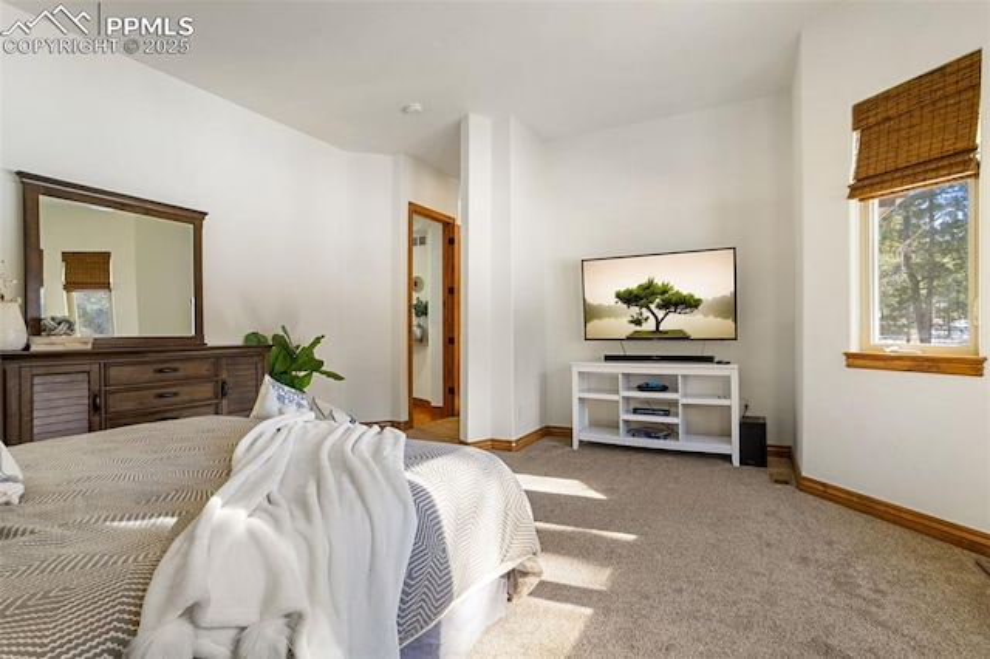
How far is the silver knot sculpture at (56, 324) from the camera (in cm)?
279.3
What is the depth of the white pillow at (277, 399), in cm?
210.5
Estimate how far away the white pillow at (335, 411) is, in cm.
241.7
